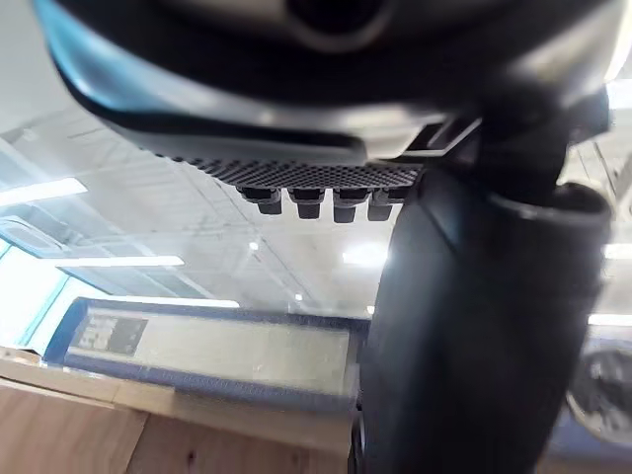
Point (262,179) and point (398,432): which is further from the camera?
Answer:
point (262,179)
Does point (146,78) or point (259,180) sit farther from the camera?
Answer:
point (259,180)
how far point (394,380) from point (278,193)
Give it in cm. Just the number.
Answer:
9.8
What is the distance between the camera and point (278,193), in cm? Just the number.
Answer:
13.1
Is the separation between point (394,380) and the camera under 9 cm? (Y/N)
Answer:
Y.
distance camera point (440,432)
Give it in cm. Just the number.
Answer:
4.9
